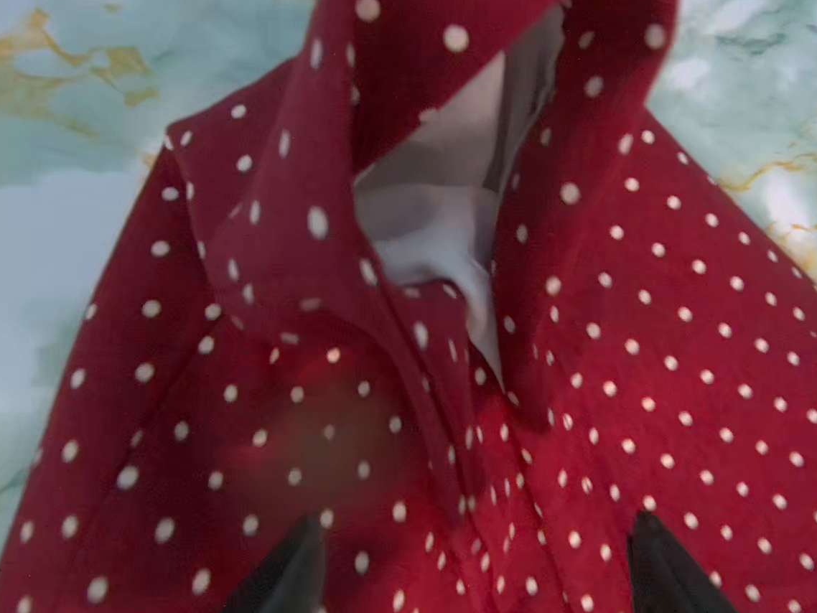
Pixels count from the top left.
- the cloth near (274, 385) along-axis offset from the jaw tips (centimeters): 2.5
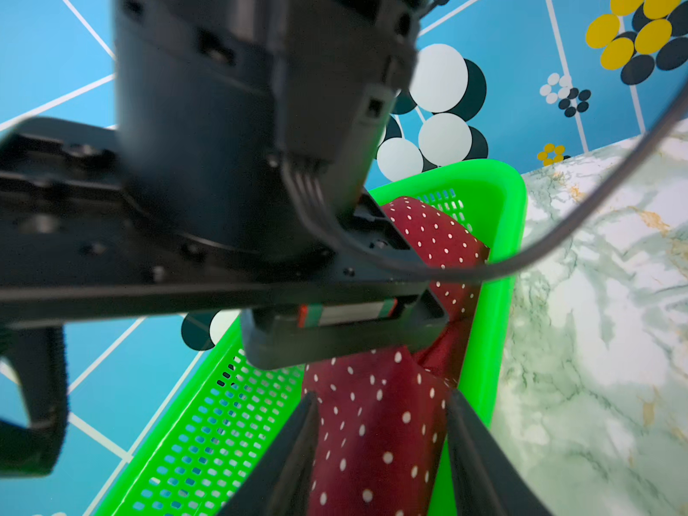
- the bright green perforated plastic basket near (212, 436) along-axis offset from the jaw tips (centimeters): 10.0
